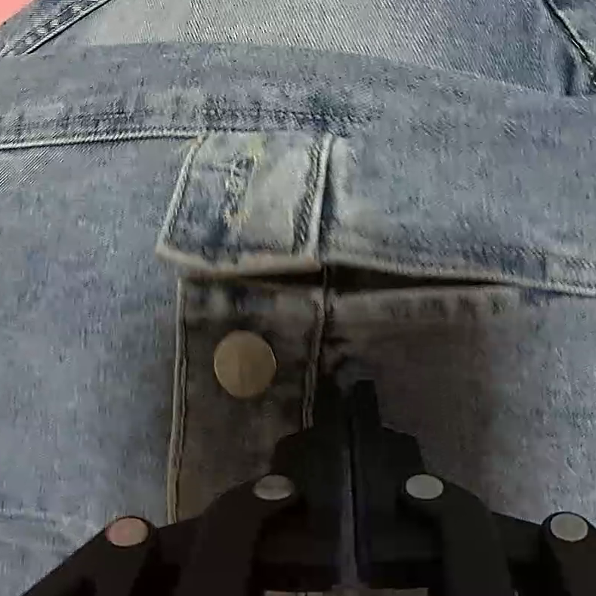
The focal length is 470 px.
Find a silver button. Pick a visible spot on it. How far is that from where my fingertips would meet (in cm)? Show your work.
Where the fingertips would meet: at (336, 394), depth ≈ 13.1 cm
Silver button: at (244, 362), depth ≈ 10.1 cm
Ahead = object depth − fingertip depth = 10.1 − 13.1 = -3.0 cm
Right of the fingertips ≈ -2.1 cm
Down from the fingertips ≈ -1.5 cm
Distance = √(ahead² + right² + down²) = √((-3.0)² + (-2.1)² + (-1.5)²) = 4.0 cm
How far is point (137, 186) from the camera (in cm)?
10.4
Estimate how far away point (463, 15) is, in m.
0.106
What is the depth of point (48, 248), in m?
0.104
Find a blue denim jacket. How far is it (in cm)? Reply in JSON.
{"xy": [492, 120], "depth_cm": 10.4}
